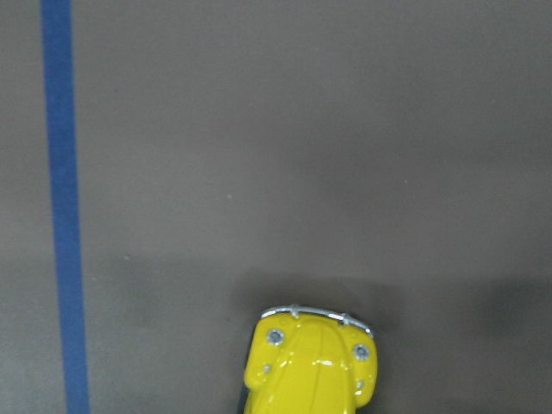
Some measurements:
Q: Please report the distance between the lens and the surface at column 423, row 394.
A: 17.2 cm
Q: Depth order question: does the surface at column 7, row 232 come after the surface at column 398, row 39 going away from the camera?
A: yes
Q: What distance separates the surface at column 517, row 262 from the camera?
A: 15.5 cm
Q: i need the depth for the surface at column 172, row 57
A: 13.5 cm
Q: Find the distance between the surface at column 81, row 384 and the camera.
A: 17.2 cm
